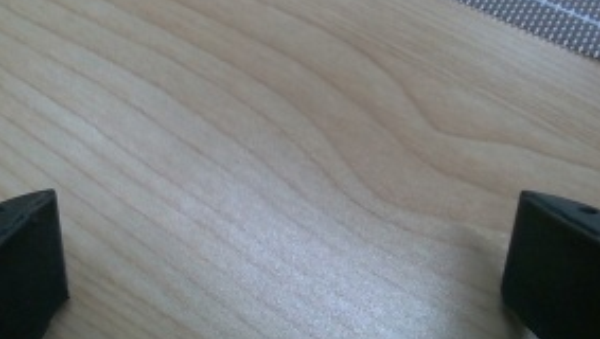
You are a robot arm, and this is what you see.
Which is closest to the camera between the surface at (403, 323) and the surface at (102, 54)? surface at (403, 323)
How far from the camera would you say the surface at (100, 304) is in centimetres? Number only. 9.2
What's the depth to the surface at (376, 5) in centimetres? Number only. 13.7
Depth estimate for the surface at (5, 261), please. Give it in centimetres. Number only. 6.1
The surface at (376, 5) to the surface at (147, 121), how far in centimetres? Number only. 7.4
